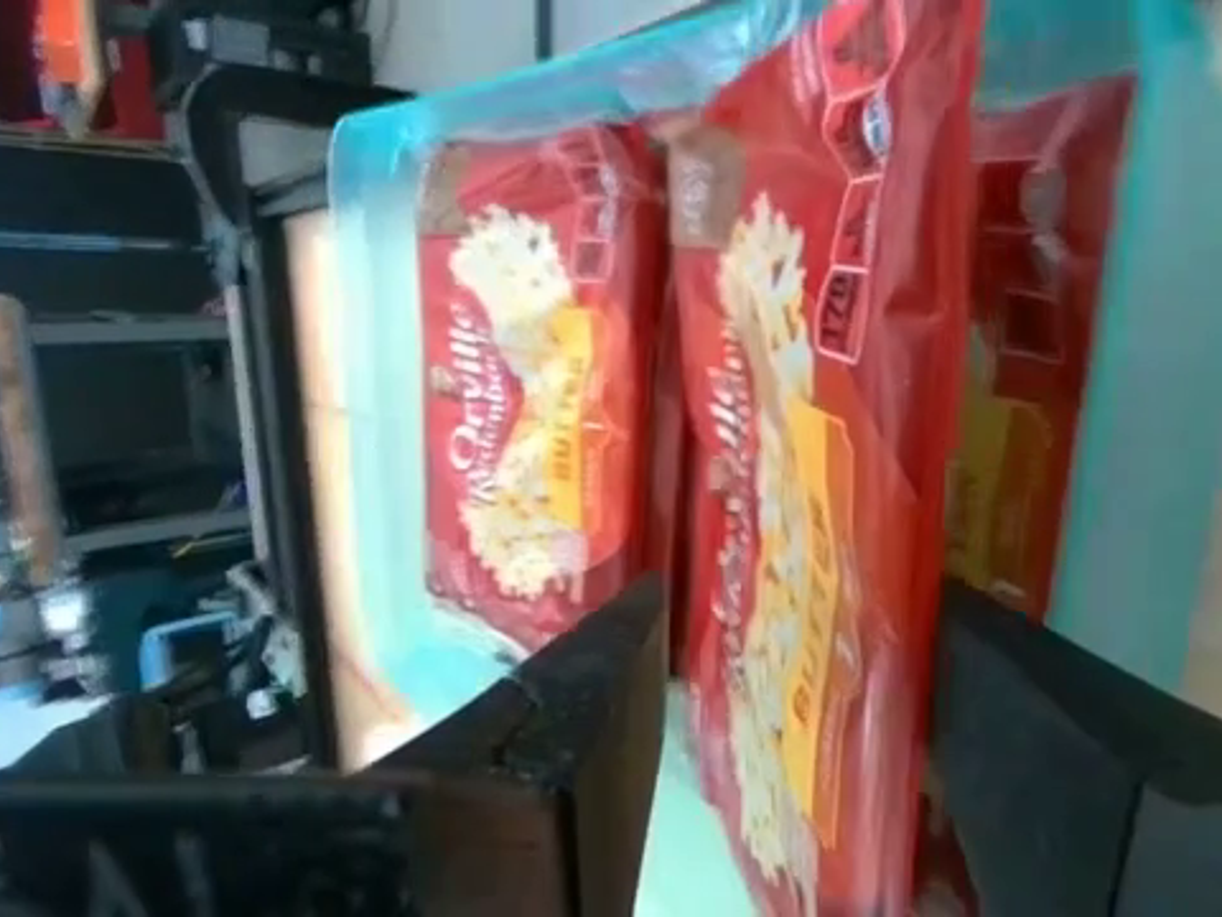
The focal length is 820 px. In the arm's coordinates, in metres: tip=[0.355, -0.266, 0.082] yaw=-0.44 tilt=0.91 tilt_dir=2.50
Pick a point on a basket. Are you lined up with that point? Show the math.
Basket: at (1159, 383)
Going straight down, the gripper lands at: (819, 593)
Error right in the picture: about 0.011 m
Error up in the picture: about 0.025 m
Picture right, in the arm's axes = (cos(yaw), sin(yaw)) = (cos(-0.44), sin(-0.44)) = (0.905, -0.426)
Picture up, in the arm's axes = (-sin(yaw), cos(yaw)) = (0.426, 0.905)
Move = error right * picture right + error up * picture up = 0.011 * (0.905, -0.426) + 0.025 * (0.426, 0.905) = (0.021, 0.018) m
Goal = tip + move = (0.355, -0.266) + (0.021, 0.018) = (0.376, -0.248) m
Distance to move = sqrt(0.021^2 + 0.018^2) = 0.028 m
Lined up (within 0.02 m)? 0.028 >= 0.02, so no
